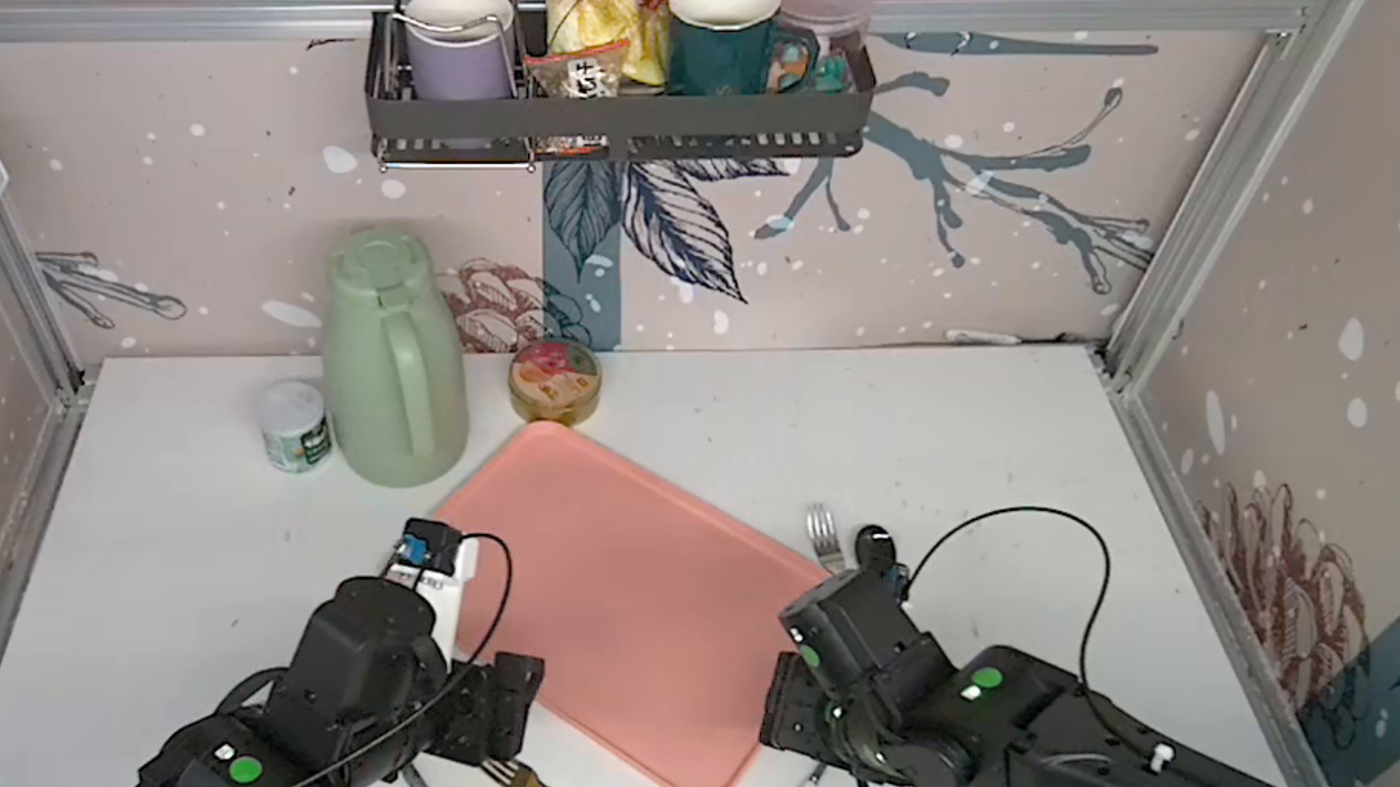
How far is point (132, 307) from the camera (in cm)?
122.0
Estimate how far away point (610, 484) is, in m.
1.13
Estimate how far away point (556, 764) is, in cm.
94.1
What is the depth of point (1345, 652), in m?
0.95
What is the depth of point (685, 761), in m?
0.92
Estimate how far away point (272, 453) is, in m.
1.13
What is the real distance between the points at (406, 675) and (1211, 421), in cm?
93.9
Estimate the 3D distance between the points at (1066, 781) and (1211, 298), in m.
0.82
